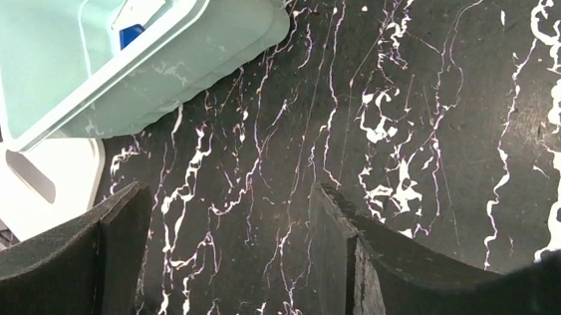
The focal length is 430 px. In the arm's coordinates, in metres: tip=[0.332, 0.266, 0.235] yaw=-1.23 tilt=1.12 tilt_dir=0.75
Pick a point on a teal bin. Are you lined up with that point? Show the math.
Teal bin: at (83, 89)
Where the gripper would land if it went straight down: (423, 186)
Offset right in the image: about -0.210 m
Offset up in the image: about 0.078 m
Image right, in the arm's axes = (cos(yaw), sin(yaw)) = (cos(-1.23), sin(-1.23)) = (0.334, -0.942)
Image up, in the arm's axes = (-sin(yaw), cos(yaw)) = (0.942, 0.334)
Move = offset right * image right + offset up * image up = -0.210 * (0.334, -0.942) + 0.078 * (0.942, 0.334) = (0.003, 0.224) m
New position = tip + move = (0.332, 0.266) + (0.003, 0.224) = (0.335, 0.490) m
Length of the move = sqrt(0.003^2 + 0.224^2) = 0.224 m
Lined up (within 0.02 m)? 0.224 >= 0.02, so no
